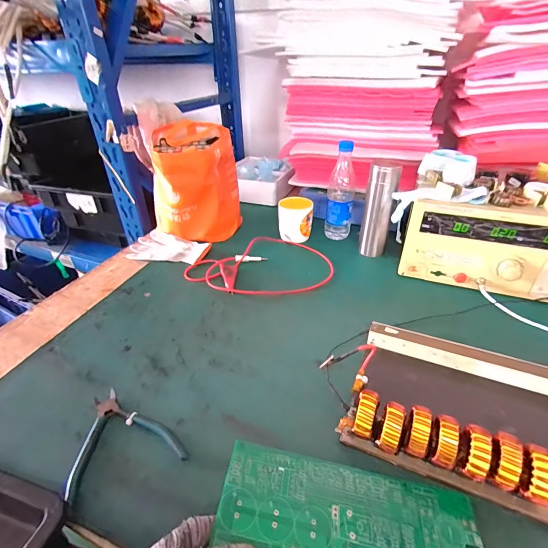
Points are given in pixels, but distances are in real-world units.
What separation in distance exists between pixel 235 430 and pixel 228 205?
54.0cm

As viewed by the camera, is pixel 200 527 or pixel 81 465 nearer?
pixel 200 527

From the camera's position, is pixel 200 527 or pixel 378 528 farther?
pixel 378 528

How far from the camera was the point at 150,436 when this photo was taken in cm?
40.3

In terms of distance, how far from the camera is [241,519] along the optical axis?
0.982ft

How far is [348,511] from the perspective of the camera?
1.044ft

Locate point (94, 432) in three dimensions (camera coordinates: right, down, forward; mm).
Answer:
(-221, 195, 399)

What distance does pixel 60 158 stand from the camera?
1094 millimetres

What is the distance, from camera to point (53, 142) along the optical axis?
1.039 meters

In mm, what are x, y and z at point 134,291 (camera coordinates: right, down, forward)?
(-277, 35, 644)

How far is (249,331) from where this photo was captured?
553 mm

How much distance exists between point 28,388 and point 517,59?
1.027m

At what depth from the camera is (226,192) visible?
31.51 inches

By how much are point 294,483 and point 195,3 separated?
4.205 feet

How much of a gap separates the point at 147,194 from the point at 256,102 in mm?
553

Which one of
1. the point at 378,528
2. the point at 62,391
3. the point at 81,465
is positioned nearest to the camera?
the point at 378,528

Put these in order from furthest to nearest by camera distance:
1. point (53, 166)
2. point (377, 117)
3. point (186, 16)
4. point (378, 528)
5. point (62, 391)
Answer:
point (53, 166)
point (186, 16)
point (377, 117)
point (62, 391)
point (378, 528)

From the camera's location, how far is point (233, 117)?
1.196 meters

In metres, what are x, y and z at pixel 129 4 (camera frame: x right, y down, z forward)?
(-0.306, -0.572, 0.688)

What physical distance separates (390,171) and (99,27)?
64.3 cm

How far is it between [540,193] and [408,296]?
283 mm

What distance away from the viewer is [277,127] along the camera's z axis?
3.843 ft

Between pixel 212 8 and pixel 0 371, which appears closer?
pixel 0 371
